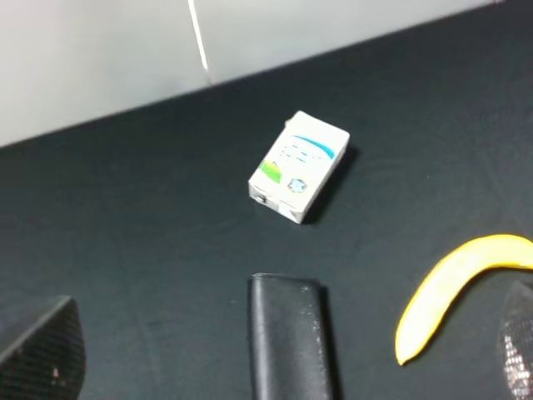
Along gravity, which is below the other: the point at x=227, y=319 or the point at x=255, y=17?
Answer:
The point at x=227, y=319 is lower.
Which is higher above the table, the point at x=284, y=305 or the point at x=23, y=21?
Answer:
The point at x=23, y=21 is higher.
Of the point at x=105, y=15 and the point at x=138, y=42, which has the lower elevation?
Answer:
The point at x=138, y=42 is lower.
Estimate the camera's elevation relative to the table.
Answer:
It's 51.0 centimeters up.
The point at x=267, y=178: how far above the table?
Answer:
Its height is 4.3 centimeters.
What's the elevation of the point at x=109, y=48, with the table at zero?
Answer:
Its height is 8.3 centimeters.
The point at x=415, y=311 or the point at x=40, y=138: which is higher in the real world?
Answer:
It's the point at x=415, y=311.
